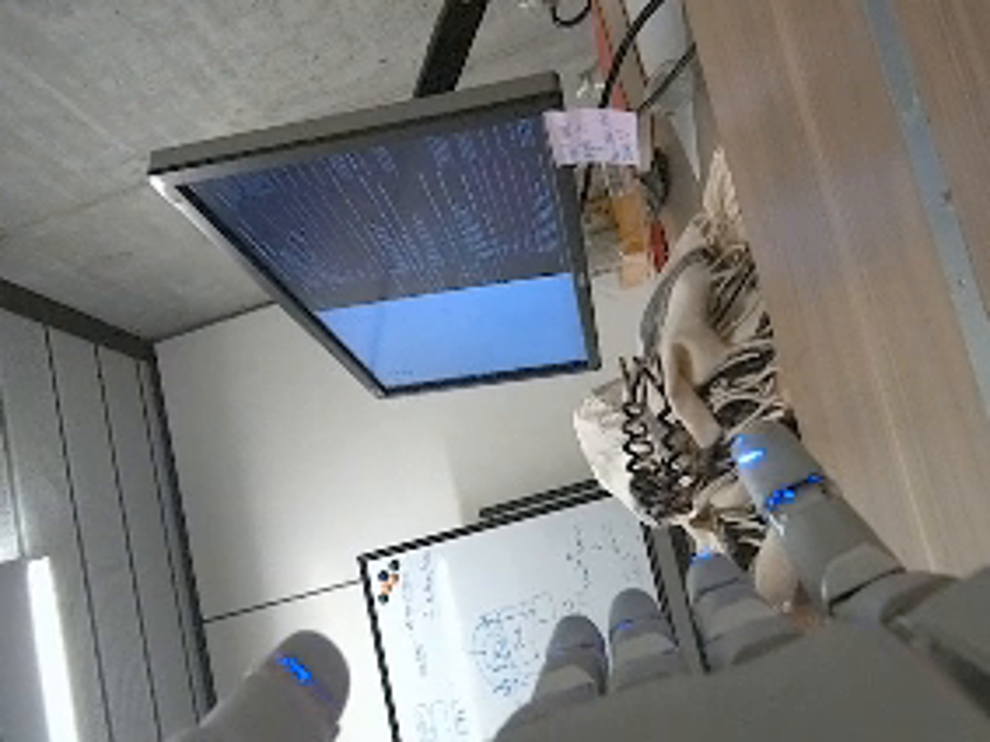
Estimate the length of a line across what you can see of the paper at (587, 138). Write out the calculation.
Physical span ≈ 7.4 cm
Opposite edges: (550, 138), (638, 138)
Apparent span = 638 - 550 = 88 px
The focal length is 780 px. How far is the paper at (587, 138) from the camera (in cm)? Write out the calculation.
Depth = focal length × physical span / apparent span = 780 × 7.4 / 88 = 65.6 cm
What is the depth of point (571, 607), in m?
2.014
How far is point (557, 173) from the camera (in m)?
0.726
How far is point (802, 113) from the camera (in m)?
0.359
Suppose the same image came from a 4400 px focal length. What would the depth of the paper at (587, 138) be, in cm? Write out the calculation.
Depth = focal length × physical span / apparent span = 4400 × 7.4 / 88 = 370.0 cm
